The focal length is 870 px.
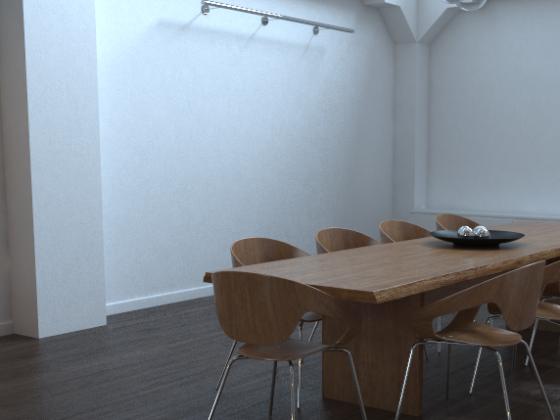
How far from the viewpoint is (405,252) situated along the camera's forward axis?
16.3 feet

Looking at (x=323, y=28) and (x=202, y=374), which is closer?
(x=202, y=374)

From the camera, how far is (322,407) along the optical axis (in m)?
4.46

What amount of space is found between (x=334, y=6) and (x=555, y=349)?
16.0 feet

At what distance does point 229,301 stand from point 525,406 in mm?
1783

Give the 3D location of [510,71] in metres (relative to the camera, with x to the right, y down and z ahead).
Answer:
(2.57, -1.54, 9.67)

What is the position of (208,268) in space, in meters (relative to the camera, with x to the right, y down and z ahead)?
(-0.65, 0.54, 7.96)

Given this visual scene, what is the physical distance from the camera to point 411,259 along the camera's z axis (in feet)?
15.1

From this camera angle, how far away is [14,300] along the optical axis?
6377mm

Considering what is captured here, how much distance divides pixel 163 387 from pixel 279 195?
4.03 metres

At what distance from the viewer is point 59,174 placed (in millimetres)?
6322

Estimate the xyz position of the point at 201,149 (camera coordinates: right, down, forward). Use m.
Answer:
(-0.69, -0.53, 7.84)

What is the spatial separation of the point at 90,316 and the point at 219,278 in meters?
3.11

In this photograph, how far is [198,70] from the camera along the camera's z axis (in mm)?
7776

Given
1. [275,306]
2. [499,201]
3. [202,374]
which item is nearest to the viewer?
[275,306]

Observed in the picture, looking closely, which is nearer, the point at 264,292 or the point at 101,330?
the point at 264,292

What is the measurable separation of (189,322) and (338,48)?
393cm

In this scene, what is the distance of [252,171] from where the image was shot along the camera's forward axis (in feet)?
27.5

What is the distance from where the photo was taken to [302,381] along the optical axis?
499 centimetres

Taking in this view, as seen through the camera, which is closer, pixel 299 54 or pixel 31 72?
pixel 31 72

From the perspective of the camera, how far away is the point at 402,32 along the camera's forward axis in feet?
33.0

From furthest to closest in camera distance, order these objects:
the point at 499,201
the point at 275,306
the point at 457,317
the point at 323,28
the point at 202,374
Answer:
the point at 499,201 → the point at 323,28 → the point at 202,374 → the point at 457,317 → the point at 275,306

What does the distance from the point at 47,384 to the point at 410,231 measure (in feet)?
9.02
